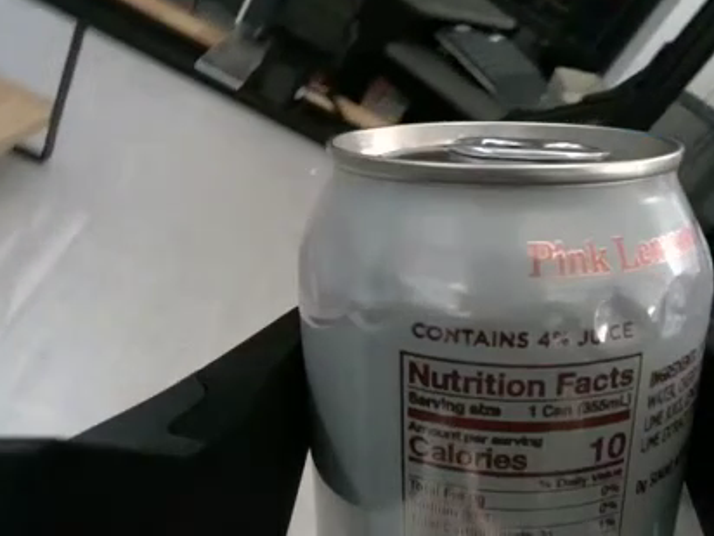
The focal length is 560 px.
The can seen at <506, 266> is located 5 centimeters from the end effector's fingertips.
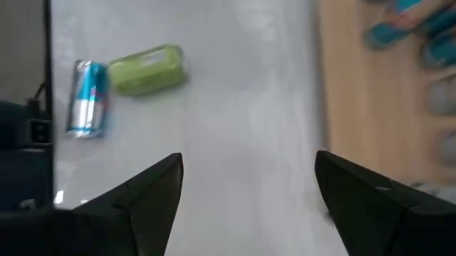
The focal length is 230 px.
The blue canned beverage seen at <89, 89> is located 38 centimeters from the end effector's fingertips.
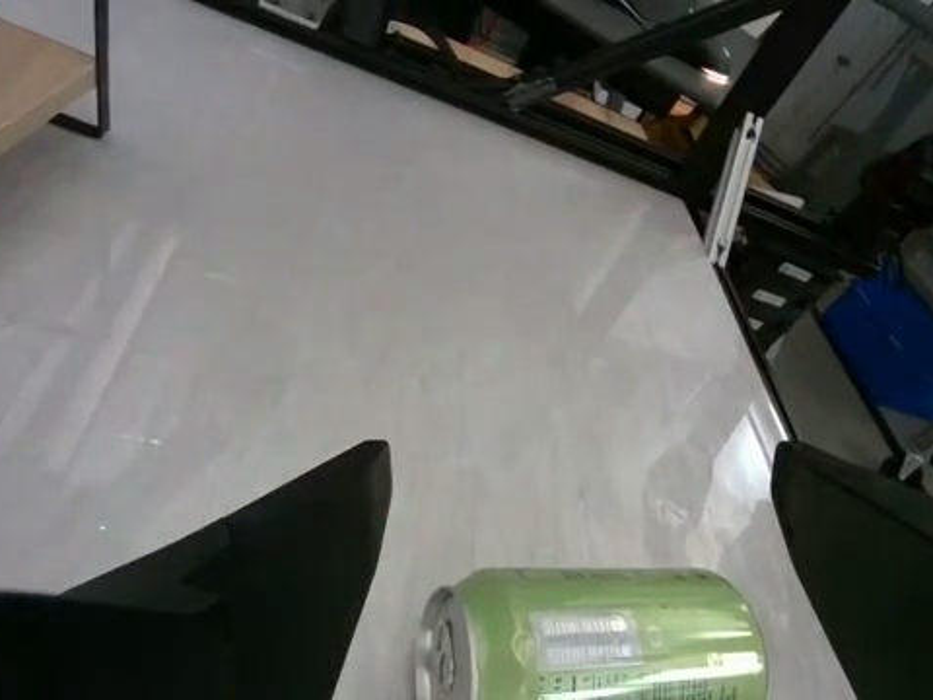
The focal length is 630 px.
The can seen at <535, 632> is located 11 centimeters from the end effector's fingertips.
